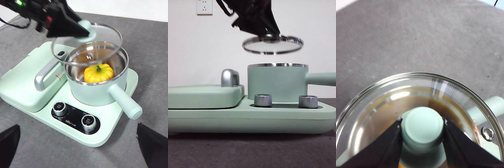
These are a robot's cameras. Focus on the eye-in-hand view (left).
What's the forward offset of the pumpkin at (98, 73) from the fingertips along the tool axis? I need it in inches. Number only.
12.0
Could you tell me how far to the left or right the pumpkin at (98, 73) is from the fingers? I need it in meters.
0.051 right
